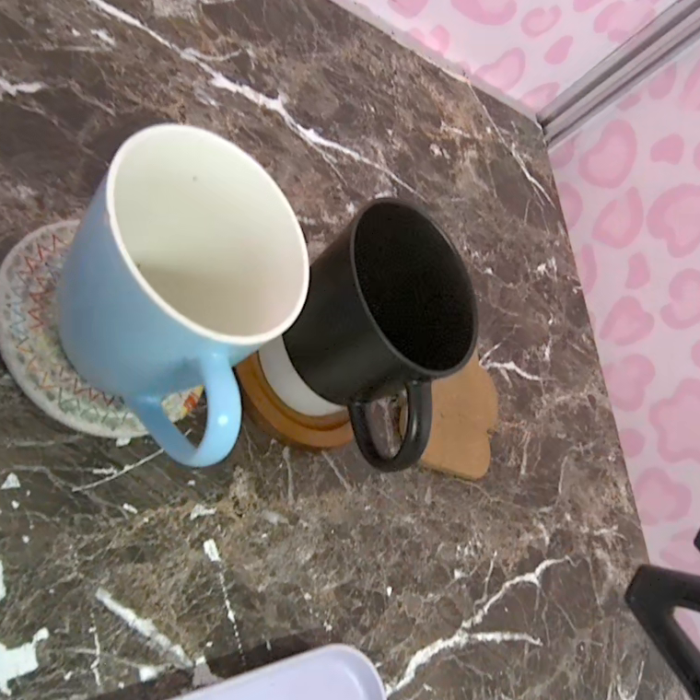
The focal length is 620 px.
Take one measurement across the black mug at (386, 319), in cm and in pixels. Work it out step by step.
True size ≈ 10.4 cm
Endpoints: (343, 406), (434, 224)
Size in pixels = sqrt((434 - 343)^2 + (406 - 224)^2) = 203 px
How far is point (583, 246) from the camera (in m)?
0.760
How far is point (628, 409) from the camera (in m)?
0.725
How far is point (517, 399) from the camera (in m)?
0.540
